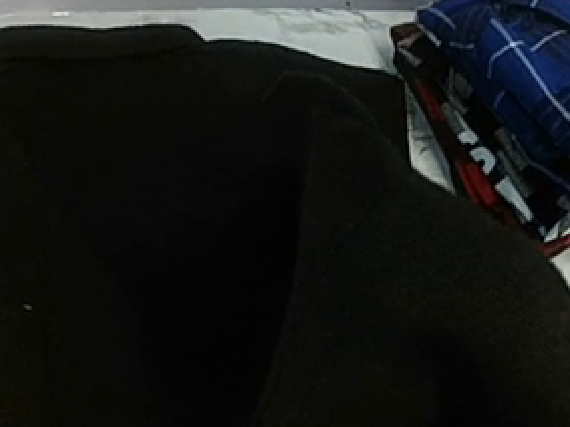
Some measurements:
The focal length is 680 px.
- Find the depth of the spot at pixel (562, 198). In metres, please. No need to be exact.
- 0.42 m
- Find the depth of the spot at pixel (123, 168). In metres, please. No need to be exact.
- 0.42 m
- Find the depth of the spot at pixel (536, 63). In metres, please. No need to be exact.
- 0.42 m
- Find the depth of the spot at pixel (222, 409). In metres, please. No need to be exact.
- 0.37 m
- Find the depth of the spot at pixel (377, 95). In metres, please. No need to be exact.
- 0.53 m
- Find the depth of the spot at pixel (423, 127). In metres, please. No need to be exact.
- 0.54 m
